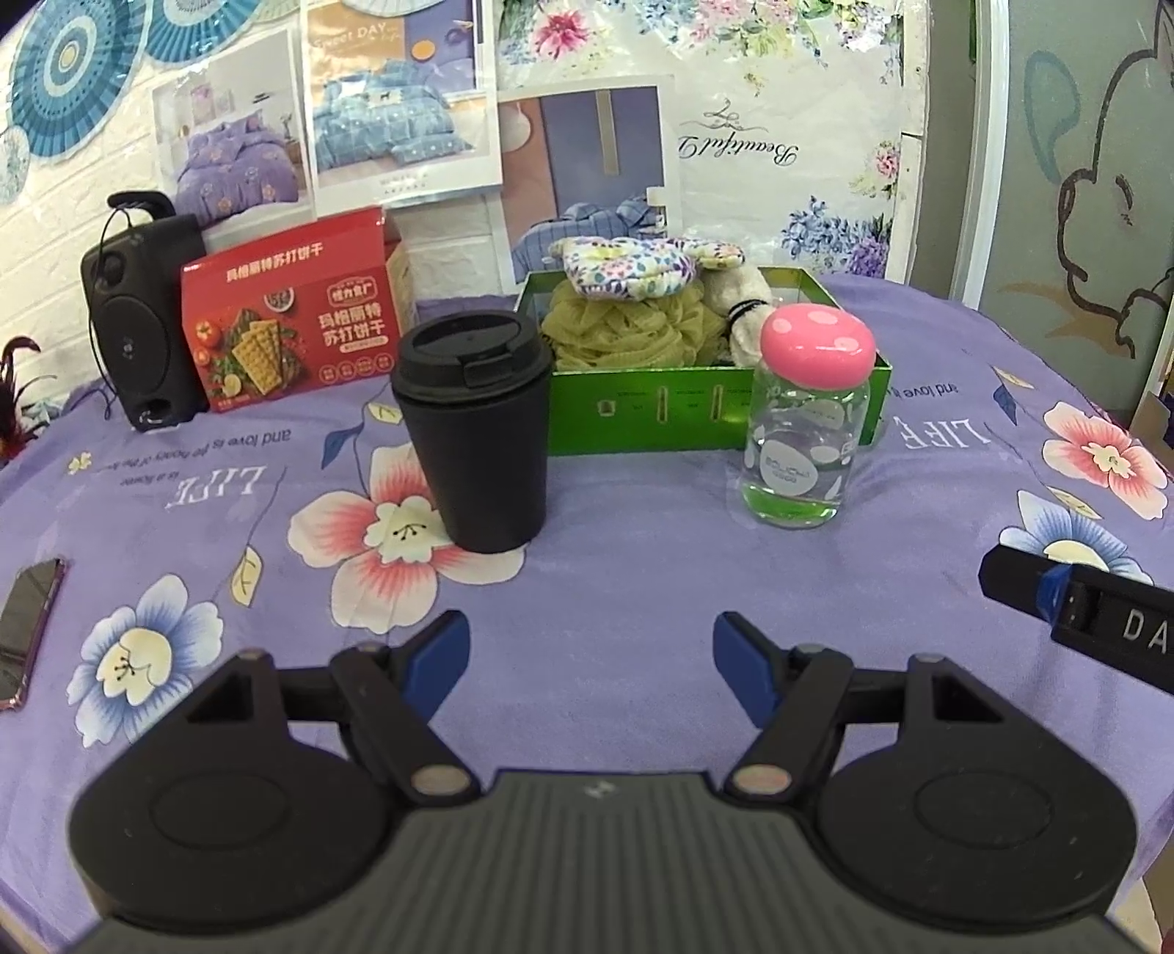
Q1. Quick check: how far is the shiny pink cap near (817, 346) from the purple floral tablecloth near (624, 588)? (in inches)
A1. It's about 6.4in.

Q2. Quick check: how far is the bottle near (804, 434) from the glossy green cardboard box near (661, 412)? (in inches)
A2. It's about 4.3in.

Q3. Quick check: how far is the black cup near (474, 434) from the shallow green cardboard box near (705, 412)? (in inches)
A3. It's about 6.8in.

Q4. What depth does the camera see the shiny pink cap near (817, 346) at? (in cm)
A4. I'd say 25.9cm.

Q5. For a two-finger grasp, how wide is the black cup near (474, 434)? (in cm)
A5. That'd be about 7.5cm.

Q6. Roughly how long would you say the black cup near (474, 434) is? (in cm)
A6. About 13.7cm.

